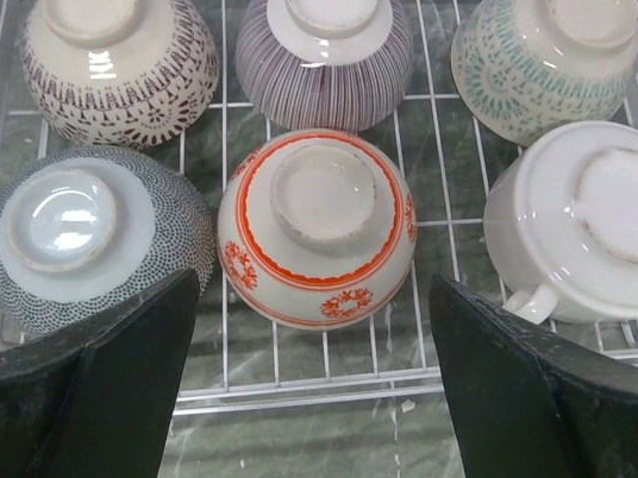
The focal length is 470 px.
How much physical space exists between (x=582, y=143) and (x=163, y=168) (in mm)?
219

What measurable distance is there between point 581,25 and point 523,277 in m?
0.138

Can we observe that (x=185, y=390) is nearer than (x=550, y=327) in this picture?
Yes

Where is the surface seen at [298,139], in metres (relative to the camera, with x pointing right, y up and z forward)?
(-0.011, 0.051, 0.237)

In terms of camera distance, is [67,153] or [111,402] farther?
[67,153]

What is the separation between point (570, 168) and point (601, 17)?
0.087m

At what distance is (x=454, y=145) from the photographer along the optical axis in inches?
13.34

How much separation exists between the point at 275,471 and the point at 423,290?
14.4 cm

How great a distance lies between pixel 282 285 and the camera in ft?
0.730

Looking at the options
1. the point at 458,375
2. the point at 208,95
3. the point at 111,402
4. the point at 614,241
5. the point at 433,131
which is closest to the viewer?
the point at 111,402

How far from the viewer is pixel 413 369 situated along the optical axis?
0.295 m

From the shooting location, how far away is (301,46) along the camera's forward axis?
0.808 ft

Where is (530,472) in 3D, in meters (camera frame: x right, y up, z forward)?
(0.037, -0.041, 0.082)

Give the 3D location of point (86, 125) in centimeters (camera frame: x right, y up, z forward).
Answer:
(-12.8, 6.2, 25.2)

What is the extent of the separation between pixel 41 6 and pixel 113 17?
3.6 cm

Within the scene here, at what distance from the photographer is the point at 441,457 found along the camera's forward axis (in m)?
0.285

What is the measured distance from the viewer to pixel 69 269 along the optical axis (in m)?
0.201

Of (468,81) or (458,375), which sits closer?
(458,375)

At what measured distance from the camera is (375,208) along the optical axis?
0.220 meters

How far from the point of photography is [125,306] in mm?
112

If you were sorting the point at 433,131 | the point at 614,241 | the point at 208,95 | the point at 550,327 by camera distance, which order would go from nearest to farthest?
1. the point at 614,241
2. the point at 208,95
3. the point at 550,327
4. the point at 433,131

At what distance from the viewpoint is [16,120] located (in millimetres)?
320

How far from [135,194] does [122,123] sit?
5.8cm
